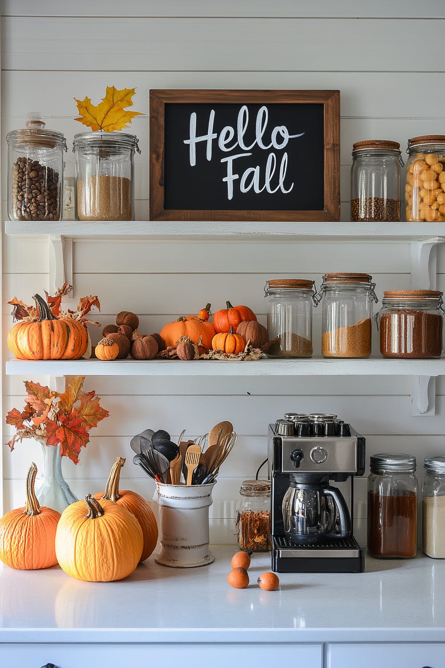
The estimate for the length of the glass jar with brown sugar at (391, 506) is 0.20 metres.
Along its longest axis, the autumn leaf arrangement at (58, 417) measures 0.20 metres.
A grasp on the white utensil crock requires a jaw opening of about 0.09 metres.
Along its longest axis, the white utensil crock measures 0.16 metres.
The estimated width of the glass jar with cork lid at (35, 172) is 0.10 metres.
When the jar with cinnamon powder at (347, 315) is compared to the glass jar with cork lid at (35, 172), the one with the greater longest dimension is the glass jar with cork lid.
